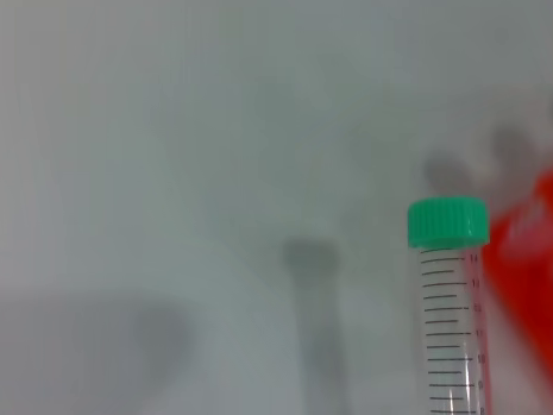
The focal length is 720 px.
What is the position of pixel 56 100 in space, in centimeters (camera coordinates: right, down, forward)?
(-7.6, -3.7, 25.4)

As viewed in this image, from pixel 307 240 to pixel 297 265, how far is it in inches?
0.41

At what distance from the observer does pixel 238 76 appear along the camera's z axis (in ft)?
0.908

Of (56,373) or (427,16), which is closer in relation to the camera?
(56,373)

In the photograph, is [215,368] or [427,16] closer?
[215,368]

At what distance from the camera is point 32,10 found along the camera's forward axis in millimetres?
263

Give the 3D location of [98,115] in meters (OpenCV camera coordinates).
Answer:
(-0.062, -0.032, 0.256)

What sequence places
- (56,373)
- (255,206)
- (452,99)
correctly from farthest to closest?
(452,99)
(255,206)
(56,373)

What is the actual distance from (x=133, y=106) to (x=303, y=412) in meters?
0.122

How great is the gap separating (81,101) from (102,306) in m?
0.074

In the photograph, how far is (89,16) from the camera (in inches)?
10.58

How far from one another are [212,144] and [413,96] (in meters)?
0.088

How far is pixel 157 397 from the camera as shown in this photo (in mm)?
227

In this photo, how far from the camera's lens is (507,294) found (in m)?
0.267

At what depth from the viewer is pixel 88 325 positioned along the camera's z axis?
230 millimetres

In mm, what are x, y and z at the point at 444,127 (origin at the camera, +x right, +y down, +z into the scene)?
(68, -32, 294)

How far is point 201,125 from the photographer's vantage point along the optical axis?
0.870 feet

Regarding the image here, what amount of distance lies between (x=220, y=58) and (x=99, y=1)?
4.9 centimetres

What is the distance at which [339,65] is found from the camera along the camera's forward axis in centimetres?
29.1

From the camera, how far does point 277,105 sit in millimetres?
277

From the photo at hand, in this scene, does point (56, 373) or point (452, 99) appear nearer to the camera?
point (56, 373)

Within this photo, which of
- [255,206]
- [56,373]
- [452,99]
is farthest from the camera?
[452,99]

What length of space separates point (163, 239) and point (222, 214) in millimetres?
23
